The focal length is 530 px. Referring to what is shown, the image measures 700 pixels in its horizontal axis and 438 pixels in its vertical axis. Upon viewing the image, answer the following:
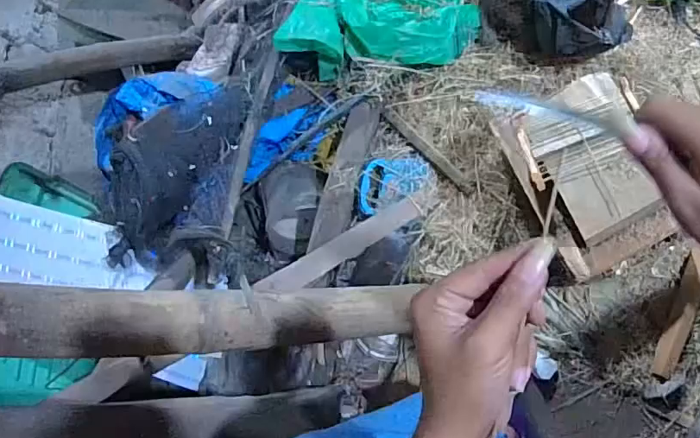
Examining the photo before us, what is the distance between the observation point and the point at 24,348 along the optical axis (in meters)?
0.499

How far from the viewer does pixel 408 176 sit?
948 mm

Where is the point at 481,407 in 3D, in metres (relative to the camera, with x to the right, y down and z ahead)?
(0.073, 0.110, 0.290)

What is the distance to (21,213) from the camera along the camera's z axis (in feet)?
2.944

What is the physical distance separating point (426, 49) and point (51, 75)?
0.928 m

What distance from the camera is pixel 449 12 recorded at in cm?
89.0

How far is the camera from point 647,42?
801 mm

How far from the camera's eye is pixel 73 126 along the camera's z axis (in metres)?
1.191

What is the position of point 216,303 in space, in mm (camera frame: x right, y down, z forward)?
(-172, 102, 651)

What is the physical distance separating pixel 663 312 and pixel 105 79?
1341 mm

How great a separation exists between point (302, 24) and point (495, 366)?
766mm

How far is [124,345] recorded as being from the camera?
0.585 m

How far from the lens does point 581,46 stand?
744 millimetres

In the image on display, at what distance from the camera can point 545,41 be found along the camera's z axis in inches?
30.86

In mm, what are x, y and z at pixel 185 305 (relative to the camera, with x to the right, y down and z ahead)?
(-204, 101, 621)
